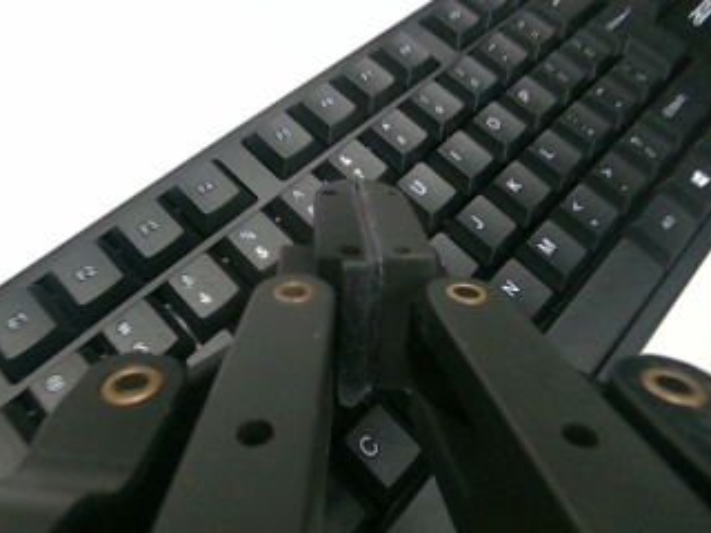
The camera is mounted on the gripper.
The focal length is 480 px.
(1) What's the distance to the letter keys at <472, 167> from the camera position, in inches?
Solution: Around 5.8 in.
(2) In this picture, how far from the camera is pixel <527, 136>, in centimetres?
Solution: Its depth is about 16.0 cm.
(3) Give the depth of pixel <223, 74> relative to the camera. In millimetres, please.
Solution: I'd say 178 mm.
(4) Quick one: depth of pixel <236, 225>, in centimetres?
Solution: That's 12.9 cm.
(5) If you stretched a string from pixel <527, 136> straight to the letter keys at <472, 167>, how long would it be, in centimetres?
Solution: Around 2.8 cm.
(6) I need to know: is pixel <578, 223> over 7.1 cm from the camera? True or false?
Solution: true
